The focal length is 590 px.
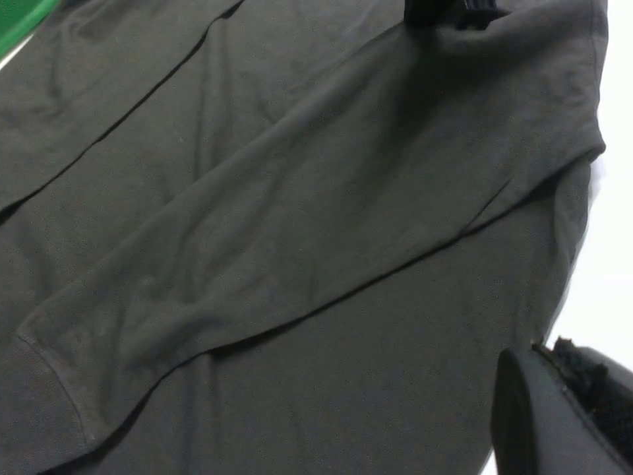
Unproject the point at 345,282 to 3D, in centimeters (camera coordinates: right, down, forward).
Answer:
(1.8, 2.9, 38.3)

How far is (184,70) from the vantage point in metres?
0.516

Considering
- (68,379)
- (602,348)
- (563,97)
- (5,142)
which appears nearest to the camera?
(602,348)

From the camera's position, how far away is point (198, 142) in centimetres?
46.8

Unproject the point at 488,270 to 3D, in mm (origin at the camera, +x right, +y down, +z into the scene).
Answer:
(108, 21, 372)

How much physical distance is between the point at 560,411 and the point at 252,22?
19.81 inches

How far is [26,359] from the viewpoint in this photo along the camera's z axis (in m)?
0.390

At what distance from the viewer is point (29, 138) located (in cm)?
49.9

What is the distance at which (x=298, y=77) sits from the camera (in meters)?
0.491

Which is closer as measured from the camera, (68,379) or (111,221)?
(68,379)

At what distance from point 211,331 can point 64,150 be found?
218 mm

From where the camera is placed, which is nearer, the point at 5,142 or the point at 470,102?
the point at 470,102

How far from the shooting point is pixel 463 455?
31.9 centimetres

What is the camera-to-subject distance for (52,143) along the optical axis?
0.492 m

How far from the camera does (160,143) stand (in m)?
0.476

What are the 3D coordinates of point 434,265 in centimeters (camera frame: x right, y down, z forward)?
(7.6, 1.8, 38.1)

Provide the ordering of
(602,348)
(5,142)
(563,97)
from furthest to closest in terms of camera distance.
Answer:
(5,142) > (563,97) > (602,348)

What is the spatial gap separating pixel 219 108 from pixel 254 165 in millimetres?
71

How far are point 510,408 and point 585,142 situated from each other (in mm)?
330

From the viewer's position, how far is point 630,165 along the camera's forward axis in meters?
0.397

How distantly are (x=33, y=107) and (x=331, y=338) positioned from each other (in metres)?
0.344

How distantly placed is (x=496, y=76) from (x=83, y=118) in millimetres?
335

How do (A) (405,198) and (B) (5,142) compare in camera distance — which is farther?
(B) (5,142)
